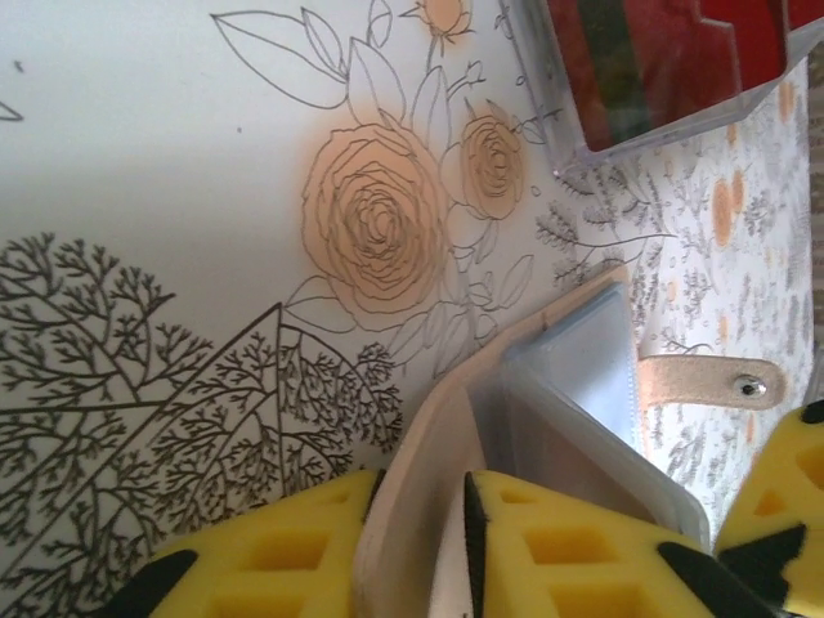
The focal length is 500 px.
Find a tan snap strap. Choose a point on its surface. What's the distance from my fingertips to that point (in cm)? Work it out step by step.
Where the fingertips would meet: at (426, 493), depth ≈ 9.4 cm
Tan snap strap: at (708, 383), depth ≈ 18.6 cm
Forward = object depth − fingertip depth = 18.6 − 9.4 = 9.2 cm
Right of the fingertips ≈ 10.7 cm
Down from the fingertips ≈ -0.7 cm
Straight-line distance = √(forward² + right² + down²) = √(9.2² + 10.7² + (-0.7)²) = 14.1 cm
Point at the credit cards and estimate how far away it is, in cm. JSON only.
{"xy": [670, 59], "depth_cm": 12.9}
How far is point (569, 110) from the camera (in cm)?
14.1
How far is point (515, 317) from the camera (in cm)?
13.6
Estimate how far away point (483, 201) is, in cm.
12.5
